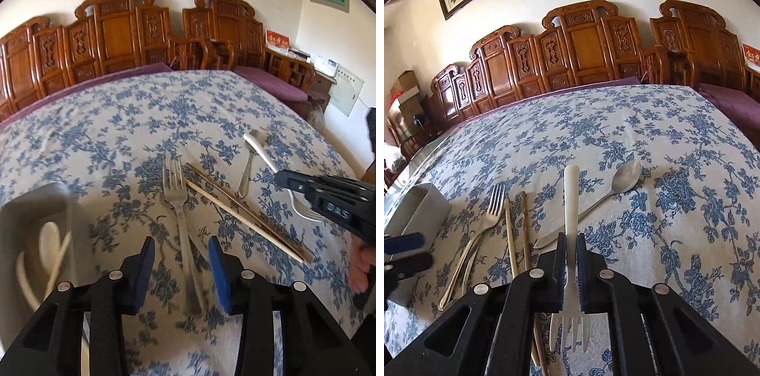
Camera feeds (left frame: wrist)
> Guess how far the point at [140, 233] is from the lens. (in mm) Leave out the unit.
181
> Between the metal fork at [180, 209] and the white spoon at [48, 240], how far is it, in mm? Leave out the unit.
157
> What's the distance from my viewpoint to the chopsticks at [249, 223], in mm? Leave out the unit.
191
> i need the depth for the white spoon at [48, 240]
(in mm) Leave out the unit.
144
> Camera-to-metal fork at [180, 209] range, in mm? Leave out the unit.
201
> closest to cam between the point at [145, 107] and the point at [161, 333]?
point at [161, 333]
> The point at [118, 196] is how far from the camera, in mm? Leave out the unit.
207
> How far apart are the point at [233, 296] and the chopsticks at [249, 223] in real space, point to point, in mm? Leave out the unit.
135
